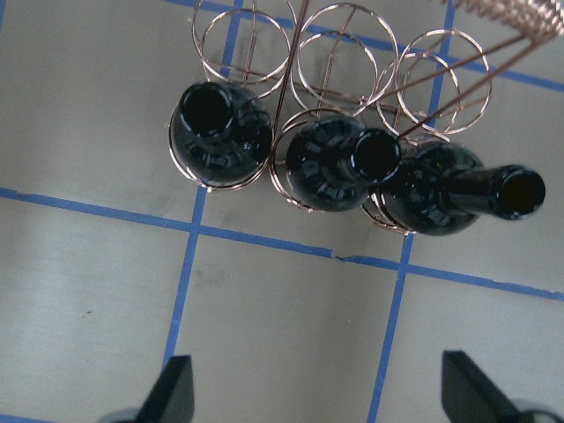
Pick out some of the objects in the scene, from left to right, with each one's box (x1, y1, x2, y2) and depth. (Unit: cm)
dark glass bottle: [169, 82, 272, 184]; 19.4 cm
copper wire bottle rack: [189, 0, 564, 212]; 45.9 cm
dark glass bottle: [286, 116, 401, 212]; 25.4 cm
dark glass bottle: [376, 140, 545, 235]; 28.1 cm

